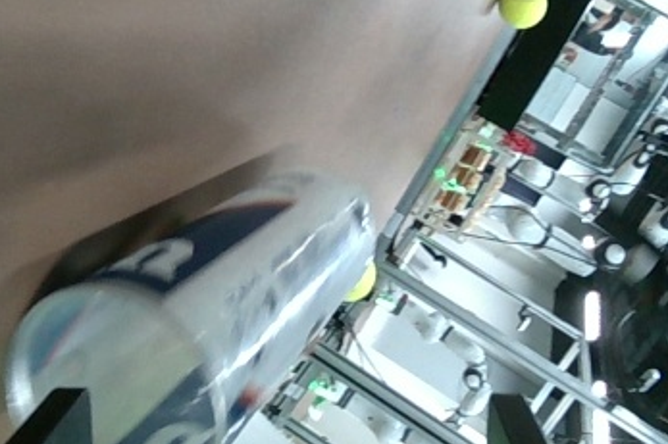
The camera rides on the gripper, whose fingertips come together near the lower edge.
Tell me the gap between the fingertips and the can at (179, 325). Report lengths in cm. Round it. Digits only.
Answer:
6
